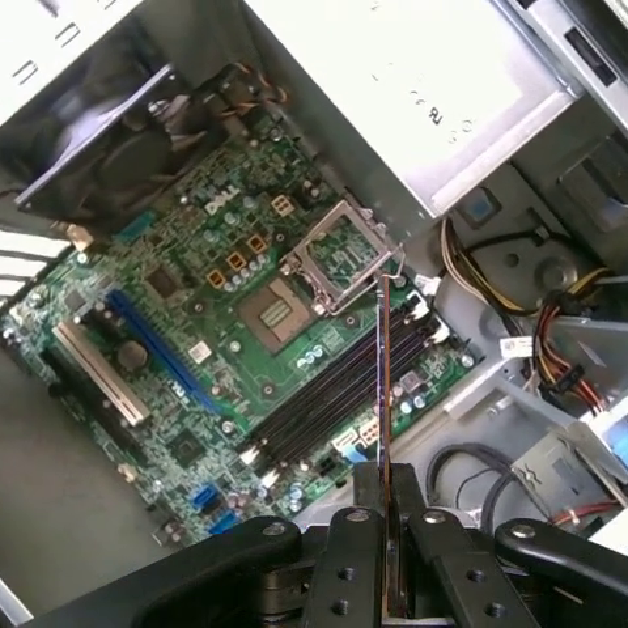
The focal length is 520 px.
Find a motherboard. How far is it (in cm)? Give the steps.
Location: (209, 346)
Edges: (103, 449), (381, 231)
Apparent size = sqrt((381 - 103)**2 + (449 - 231)**2) = 353 px
Real size ~ 24.8 cm
Depth = focal length * real size / apparent size = 520 * 24.8 / 353 = 36.5 cm
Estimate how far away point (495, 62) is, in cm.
21.1
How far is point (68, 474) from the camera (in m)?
0.327
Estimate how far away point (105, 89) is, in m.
0.217
